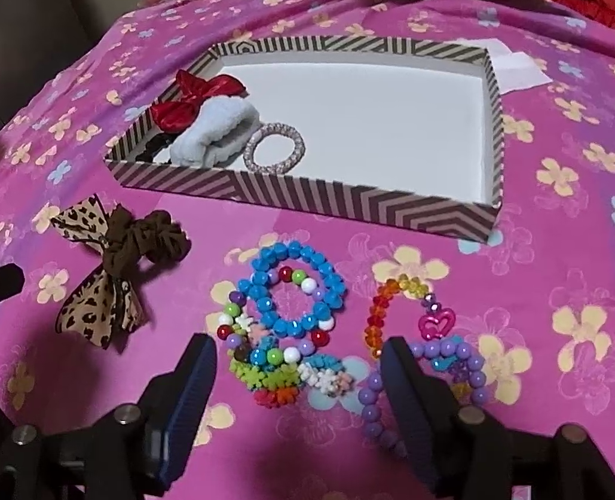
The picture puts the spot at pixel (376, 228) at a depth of 244mm.
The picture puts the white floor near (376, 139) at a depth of 295mm.
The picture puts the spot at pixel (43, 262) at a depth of 288mm.
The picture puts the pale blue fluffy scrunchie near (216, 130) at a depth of 282mm.
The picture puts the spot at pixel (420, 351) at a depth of 185mm.
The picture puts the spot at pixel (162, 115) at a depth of 329mm.
